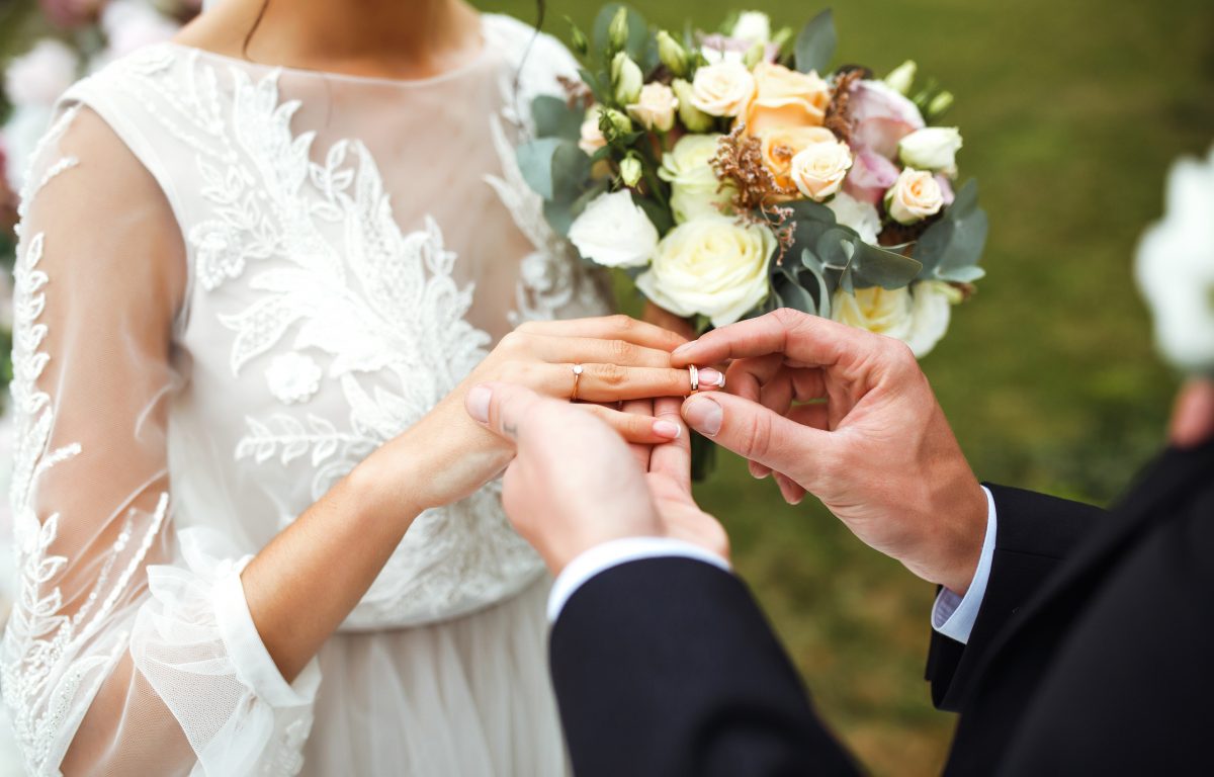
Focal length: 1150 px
The depth of the shirt cuff at (x=615, y=558) is 66 centimeters.
The distance from the camera to the point at (x=215, y=98) is 93 centimeters.
Relative to the camera, the point at (x=958, y=636) sits at a depth of 89 centimeters.
The z-distance from the camera to the point at (x=1005, y=573) is 87 centimeters.
Measured in 3D, the distance from the point at (x=958, y=636) to the shirt cuff at (x=615, y=558) is 37 centimeters.
A string stretched from the point at (x=1005, y=573) to the point at (x=323, y=551) would measure 51 centimeters.
